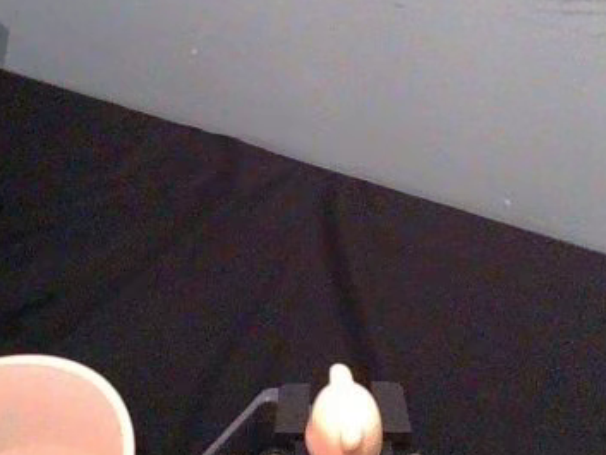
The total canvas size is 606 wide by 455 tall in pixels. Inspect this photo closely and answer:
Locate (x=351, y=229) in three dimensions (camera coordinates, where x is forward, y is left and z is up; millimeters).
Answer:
(476, -34, -1)

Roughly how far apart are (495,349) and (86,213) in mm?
321

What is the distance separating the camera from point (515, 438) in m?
0.333

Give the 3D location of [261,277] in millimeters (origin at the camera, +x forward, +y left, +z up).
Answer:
(444, 27, -32)

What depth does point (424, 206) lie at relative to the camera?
0.488 metres

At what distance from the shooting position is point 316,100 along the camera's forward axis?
1.715ft

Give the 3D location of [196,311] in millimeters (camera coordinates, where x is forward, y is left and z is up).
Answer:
(424, 66, -52)

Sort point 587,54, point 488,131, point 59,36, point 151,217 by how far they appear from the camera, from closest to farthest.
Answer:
point 587,54 → point 488,131 → point 151,217 → point 59,36

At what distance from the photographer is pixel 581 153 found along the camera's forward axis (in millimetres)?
413

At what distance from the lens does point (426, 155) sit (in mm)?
487

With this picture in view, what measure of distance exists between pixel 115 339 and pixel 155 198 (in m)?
0.150

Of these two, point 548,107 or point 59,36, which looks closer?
point 548,107

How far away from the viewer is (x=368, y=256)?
17.74 inches

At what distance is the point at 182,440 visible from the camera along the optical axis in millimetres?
350

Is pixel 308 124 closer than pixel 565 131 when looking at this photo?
No

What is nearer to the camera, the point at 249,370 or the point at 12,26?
the point at 249,370

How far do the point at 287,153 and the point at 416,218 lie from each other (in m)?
0.146

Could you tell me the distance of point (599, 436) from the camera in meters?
0.329

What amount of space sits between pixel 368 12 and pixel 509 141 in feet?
0.420

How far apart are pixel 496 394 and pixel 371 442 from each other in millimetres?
237

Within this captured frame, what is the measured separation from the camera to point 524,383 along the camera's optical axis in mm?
358

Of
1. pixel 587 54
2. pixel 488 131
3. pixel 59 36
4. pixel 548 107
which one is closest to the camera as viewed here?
pixel 587 54

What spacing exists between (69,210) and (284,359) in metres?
0.243
